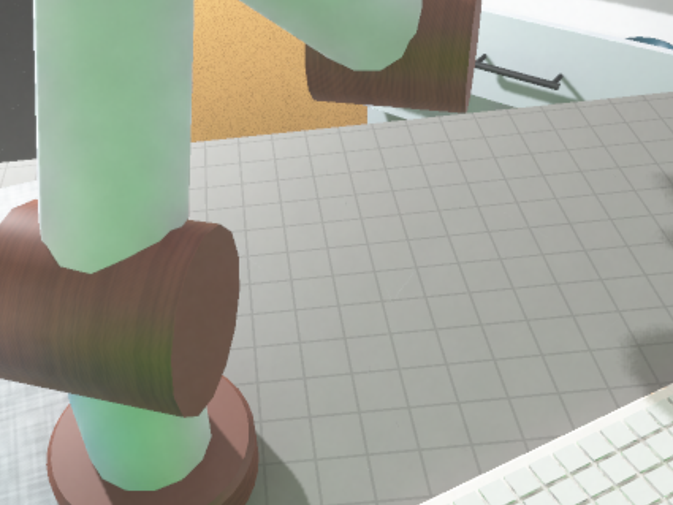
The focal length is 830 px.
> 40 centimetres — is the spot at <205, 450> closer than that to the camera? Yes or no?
no
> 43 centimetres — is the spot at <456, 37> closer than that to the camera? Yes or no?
no
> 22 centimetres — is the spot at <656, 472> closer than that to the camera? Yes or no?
no
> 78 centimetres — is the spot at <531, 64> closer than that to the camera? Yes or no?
no
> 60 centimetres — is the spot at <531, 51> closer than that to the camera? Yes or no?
no
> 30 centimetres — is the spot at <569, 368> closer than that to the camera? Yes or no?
no
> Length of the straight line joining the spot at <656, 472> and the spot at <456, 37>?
approximately 30.7 centimetres
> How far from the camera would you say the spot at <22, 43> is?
approximately 263.2 centimetres
